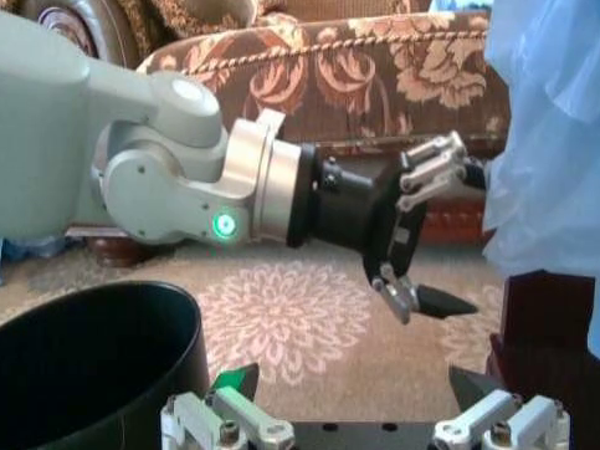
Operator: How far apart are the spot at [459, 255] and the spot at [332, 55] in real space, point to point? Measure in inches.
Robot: Roughly 21.3 in.
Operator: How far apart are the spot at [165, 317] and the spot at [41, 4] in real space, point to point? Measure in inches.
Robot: Roughly 35.0 in.
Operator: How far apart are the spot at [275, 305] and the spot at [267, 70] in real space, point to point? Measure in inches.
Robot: Roughly 16.1 in.
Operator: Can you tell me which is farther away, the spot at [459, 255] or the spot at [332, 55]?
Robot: The spot at [459, 255].
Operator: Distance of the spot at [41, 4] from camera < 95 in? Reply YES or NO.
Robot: YES.
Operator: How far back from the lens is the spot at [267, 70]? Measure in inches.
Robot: Roughly 36.2 in.
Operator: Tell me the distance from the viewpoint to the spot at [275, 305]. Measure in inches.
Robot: Roughly 38.4 in.
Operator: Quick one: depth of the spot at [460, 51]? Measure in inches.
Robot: Roughly 32.7 in.
